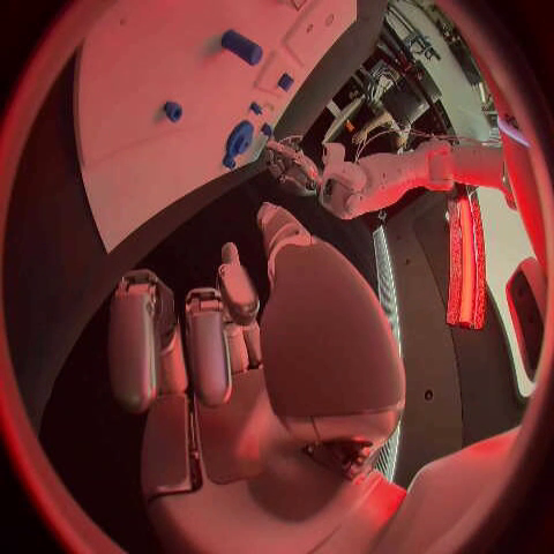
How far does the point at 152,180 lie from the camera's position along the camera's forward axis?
0.14 meters

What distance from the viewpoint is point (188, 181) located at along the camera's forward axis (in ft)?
0.68

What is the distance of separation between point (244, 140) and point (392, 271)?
2.30 meters

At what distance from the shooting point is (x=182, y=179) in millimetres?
191

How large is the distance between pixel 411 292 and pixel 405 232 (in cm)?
97.8

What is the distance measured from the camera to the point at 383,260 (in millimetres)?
1964

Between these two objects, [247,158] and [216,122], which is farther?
[247,158]

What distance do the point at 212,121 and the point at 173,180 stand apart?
0.273ft

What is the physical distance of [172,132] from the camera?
0.382 ft

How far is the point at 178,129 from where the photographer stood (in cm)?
12.1

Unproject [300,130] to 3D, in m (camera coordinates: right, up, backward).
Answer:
(0.113, 0.471, -0.515)

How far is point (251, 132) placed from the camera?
22.9 centimetres

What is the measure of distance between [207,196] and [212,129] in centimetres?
16.6

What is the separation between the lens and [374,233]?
2390mm

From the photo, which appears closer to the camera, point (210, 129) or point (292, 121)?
point (210, 129)

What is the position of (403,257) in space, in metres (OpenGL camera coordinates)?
(1.835, 0.212, -1.712)

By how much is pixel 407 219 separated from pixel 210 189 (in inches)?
116.49

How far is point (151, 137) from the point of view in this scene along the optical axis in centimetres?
9.9

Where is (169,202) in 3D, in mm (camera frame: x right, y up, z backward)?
(-157, 90, -195)

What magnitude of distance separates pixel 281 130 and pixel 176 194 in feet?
1.11
